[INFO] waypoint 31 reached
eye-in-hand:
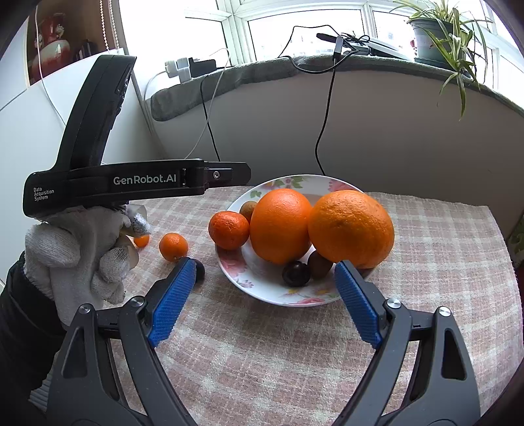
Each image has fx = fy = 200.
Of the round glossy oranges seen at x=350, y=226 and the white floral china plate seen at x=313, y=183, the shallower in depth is the round glossy oranges.
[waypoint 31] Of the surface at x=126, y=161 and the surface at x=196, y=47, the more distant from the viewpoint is the surface at x=196, y=47.
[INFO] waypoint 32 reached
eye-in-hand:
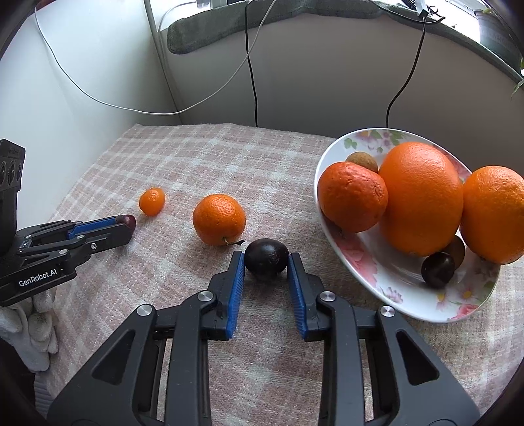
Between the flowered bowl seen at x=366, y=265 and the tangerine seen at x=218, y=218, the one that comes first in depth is the flowered bowl.
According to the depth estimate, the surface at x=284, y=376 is 85 mm from the camera.
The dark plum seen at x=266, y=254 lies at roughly 116 mm from the camera.
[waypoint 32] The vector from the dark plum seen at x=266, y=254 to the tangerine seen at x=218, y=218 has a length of 37 mm.
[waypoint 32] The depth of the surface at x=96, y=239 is 113 mm.
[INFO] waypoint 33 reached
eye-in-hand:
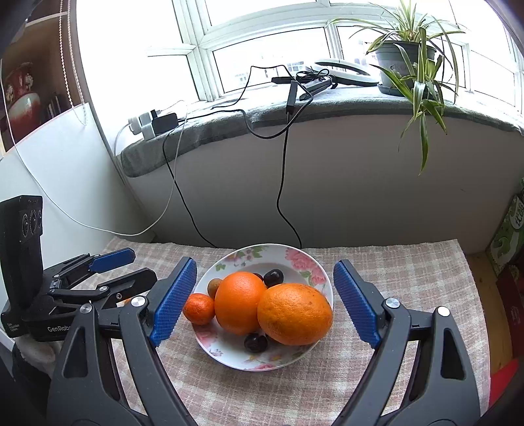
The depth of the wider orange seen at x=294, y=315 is 145 mm.
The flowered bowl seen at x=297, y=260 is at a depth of 263 mm.
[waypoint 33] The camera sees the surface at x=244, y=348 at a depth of 186 mm.
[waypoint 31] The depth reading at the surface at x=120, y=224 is 97 mm.
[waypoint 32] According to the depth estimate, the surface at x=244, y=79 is 322 mm from the camera.
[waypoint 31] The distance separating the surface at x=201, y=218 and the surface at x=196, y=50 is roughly 819 mm.
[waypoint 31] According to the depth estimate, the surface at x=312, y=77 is 297 mm from the camera.
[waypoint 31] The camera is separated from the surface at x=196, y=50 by 659 mm.
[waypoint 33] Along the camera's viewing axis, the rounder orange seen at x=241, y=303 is 190 mm out.
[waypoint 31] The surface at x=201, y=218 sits 295 mm from the camera.
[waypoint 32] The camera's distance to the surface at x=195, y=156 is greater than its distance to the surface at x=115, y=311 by 110 mm.
